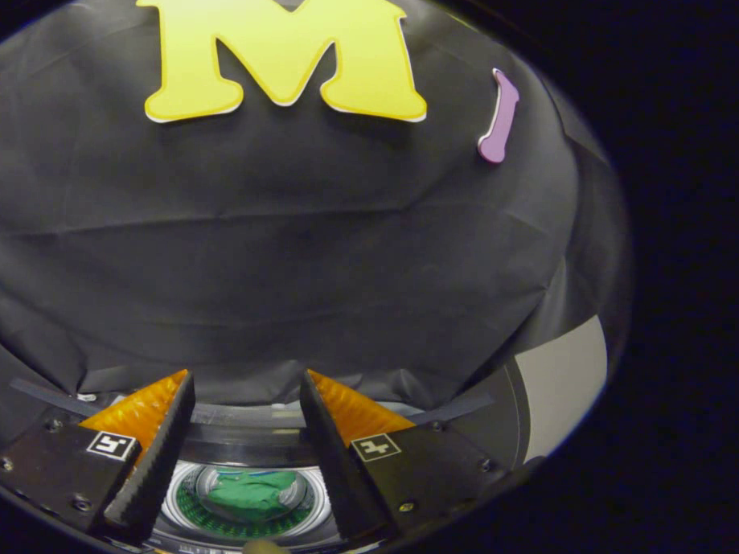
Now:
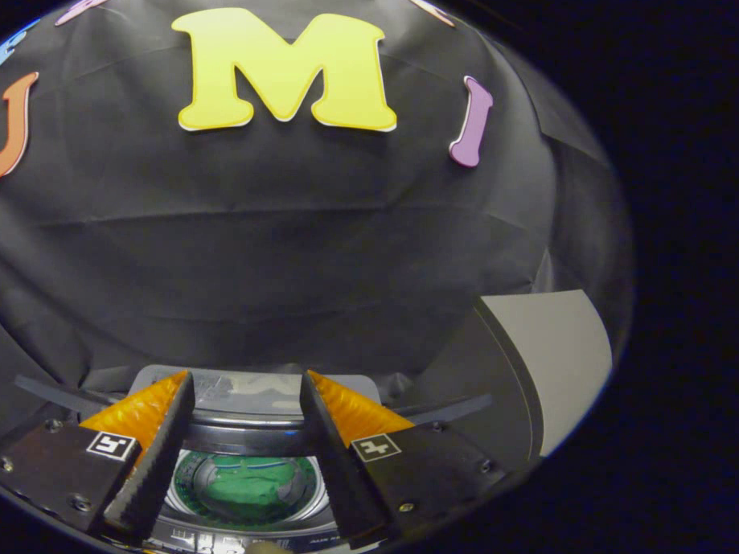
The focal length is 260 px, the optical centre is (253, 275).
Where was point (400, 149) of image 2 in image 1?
[424, 142]
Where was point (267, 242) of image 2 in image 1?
[264, 249]
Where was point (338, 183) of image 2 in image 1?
[349, 180]
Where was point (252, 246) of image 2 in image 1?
[248, 254]
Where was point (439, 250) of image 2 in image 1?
[455, 252]
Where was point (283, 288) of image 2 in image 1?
[283, 296]
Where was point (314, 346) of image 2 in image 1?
[317, 352]
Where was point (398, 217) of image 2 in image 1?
[416, 218]
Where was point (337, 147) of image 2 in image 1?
[352, 138]
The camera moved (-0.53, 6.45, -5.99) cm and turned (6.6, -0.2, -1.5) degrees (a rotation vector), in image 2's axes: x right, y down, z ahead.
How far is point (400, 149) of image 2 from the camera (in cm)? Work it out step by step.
Match in image 1: (424, 142)
Lens distortion: too large to triangulate
Estimated depth ≈ 33.0 cm
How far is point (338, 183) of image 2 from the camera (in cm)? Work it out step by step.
Match in image 1: (349, 180)
Lens distortion: too large to triangulate
Estimated depth ≈ 37.6 cm
